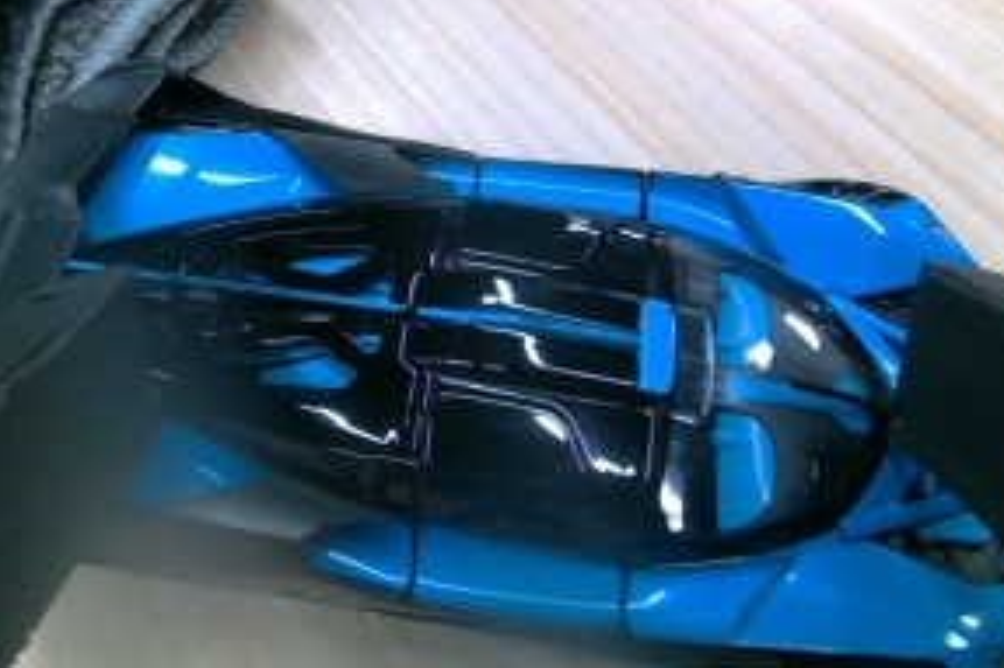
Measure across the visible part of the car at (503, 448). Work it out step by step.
Physical size ≈ 6.2 cm
Edges: (476, 617), (549, 165)
Apparent size = √((549 - 476)² + (617 - 165)²) = 458 px
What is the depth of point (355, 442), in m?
0.089
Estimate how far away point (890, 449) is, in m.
0.094
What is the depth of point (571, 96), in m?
0.149
